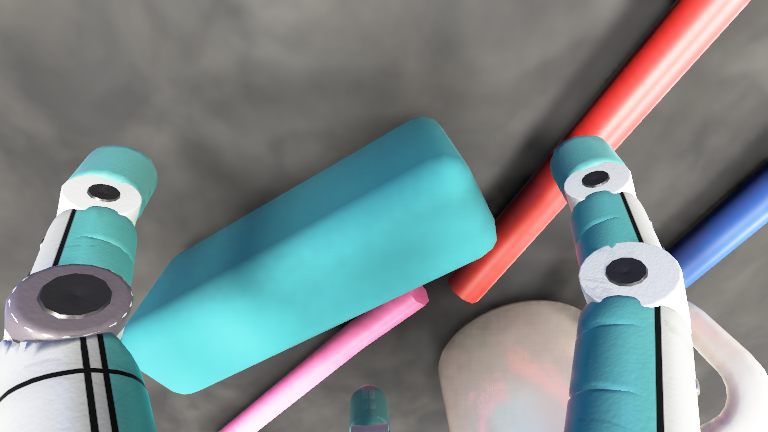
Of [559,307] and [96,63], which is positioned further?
[559,307]

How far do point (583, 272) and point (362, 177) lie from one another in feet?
0.199

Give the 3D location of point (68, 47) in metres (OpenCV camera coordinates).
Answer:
(-0.095, -0.051, 0.111)

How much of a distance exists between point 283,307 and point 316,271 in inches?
0.64

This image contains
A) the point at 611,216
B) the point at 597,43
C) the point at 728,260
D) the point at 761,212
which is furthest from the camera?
the point at 728,260

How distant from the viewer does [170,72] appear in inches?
4.57

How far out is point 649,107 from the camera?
0.117 meters

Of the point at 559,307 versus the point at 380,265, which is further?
the point at 559,307

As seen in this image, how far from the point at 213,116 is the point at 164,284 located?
0.059 meters

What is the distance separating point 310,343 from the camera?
0.183 m

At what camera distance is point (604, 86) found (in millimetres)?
128

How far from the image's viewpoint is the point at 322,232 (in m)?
0.095

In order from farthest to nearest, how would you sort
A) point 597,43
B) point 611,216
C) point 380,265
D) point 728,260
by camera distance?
point 728,260
point 597,43
point 380,265
point 611,216

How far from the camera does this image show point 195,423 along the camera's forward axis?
0.211 metres

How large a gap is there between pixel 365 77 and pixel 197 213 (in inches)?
3.25

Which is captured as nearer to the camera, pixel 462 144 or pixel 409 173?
pixel 409 173

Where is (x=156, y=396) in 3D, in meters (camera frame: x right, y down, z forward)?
(-0.122, 0.097, 0.196)

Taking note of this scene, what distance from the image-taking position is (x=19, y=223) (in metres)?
0.139

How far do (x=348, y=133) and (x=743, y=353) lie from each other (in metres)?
0.145

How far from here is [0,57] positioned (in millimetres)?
111

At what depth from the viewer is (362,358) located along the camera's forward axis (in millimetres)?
192

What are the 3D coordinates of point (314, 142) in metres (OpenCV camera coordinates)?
(-0.025, -0.026, 0.131)

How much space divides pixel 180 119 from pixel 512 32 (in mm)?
113
